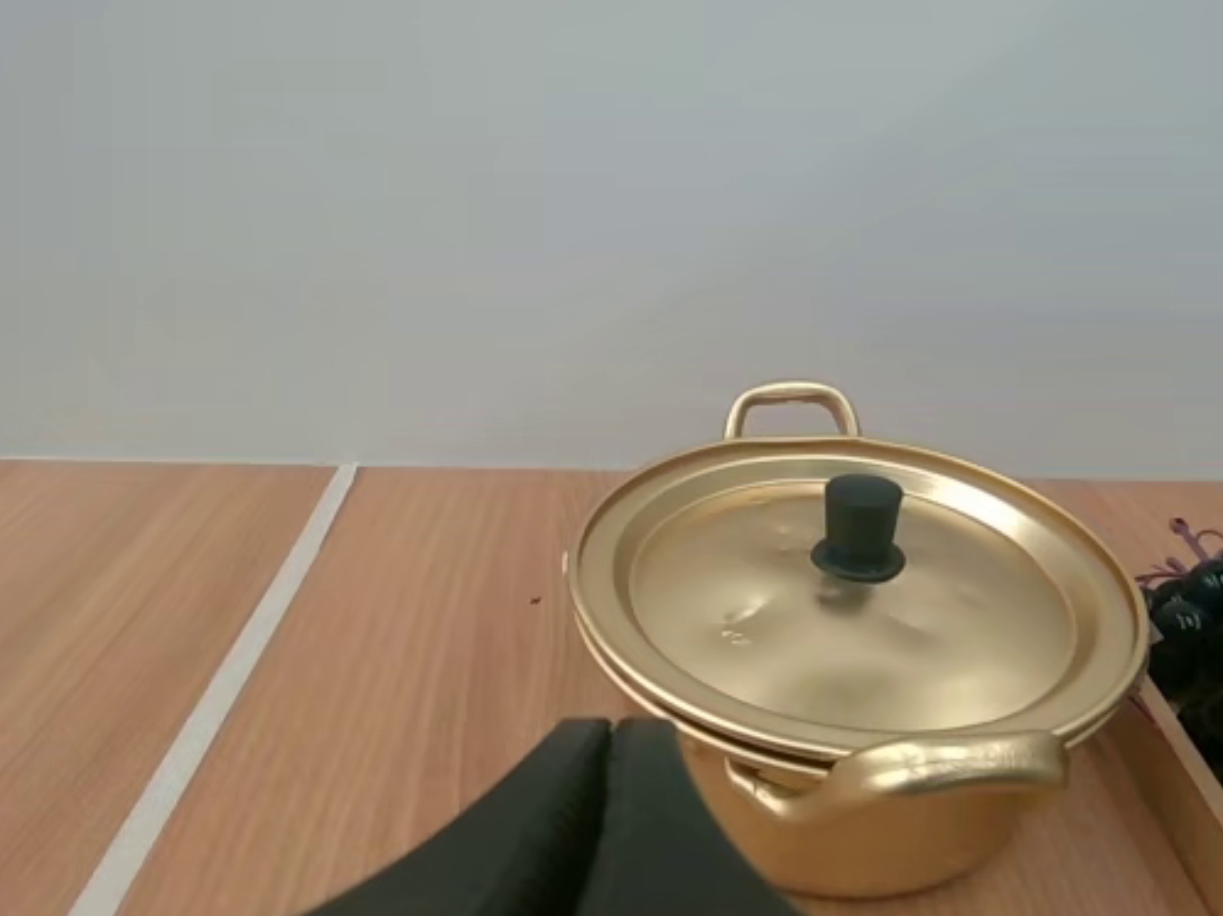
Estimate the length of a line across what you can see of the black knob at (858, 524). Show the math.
Real size ≈ 3.2 cm
Edge pixels: (858, 475), (858, 583)
Size in pixels = 583 − 475 = 108 px
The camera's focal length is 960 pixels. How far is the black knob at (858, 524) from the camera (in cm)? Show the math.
Distance from the camera = focal length × real size ÷ size in pixels = 960 × 3.2 ÷ 108 = 28.4 cm
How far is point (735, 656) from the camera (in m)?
0.253
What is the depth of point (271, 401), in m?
0.463
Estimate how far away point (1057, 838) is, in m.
0.295
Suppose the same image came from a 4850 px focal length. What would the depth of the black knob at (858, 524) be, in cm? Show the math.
Distance from the camera = focal length × real size ÷ size in pixels = 4850 × 3.2 ÷ 108 = 143.7 cm
